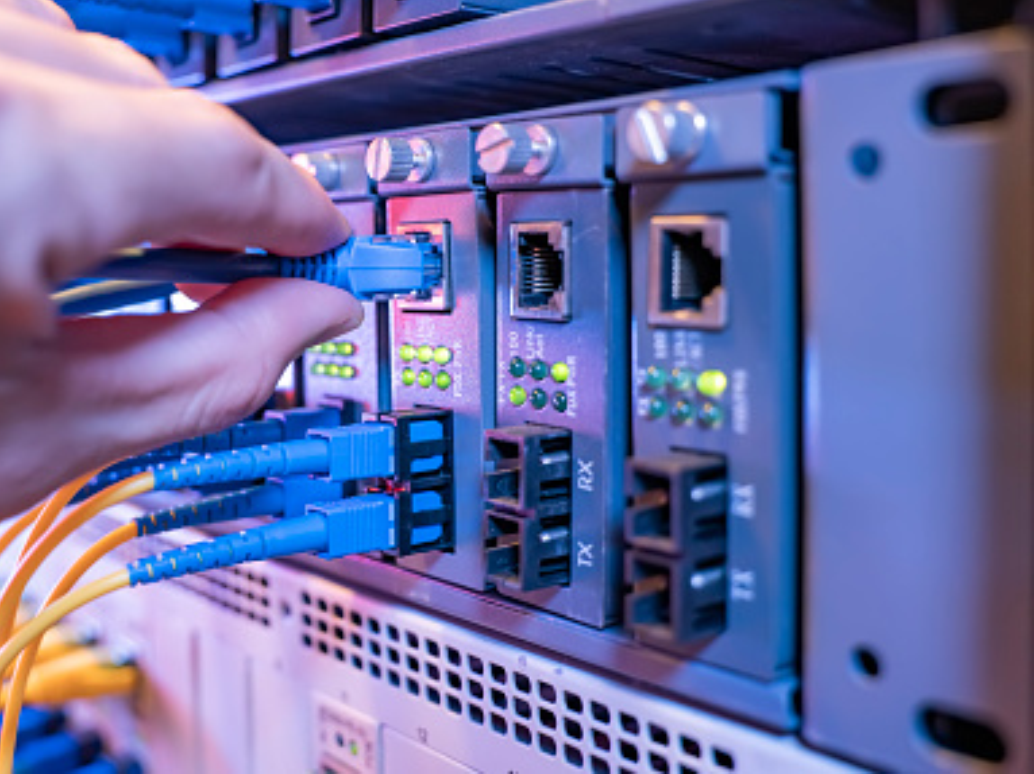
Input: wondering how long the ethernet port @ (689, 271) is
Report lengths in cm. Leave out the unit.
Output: 1.6
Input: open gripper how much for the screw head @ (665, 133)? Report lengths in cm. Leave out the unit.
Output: 1.0
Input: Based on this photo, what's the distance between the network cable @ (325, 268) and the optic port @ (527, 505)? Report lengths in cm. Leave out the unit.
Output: 5.0
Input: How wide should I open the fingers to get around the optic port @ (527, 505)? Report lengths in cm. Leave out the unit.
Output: 1.3
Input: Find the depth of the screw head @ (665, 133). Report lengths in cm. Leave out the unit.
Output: 22.1
